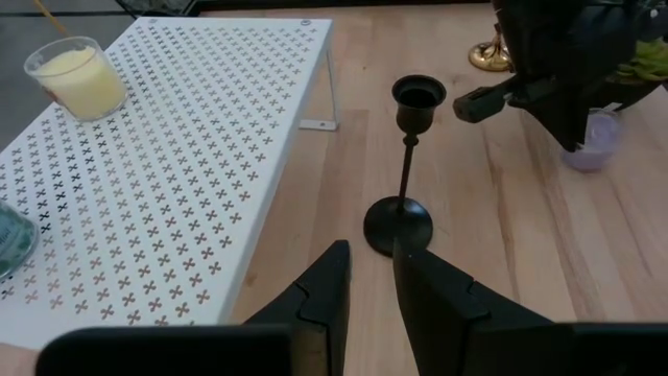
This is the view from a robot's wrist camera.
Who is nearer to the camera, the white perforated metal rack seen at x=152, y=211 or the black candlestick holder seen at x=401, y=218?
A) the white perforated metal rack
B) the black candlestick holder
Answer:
A) the white perforated metal rack
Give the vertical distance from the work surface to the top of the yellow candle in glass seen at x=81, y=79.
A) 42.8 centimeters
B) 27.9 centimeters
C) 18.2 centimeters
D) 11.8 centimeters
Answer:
C) 18.2 centimeters
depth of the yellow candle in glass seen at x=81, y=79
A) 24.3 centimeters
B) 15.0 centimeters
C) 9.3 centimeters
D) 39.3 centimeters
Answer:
A) 24.3 centimeters
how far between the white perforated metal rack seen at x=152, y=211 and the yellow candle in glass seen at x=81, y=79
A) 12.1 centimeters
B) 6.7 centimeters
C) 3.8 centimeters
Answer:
A) 12.1 centimeters
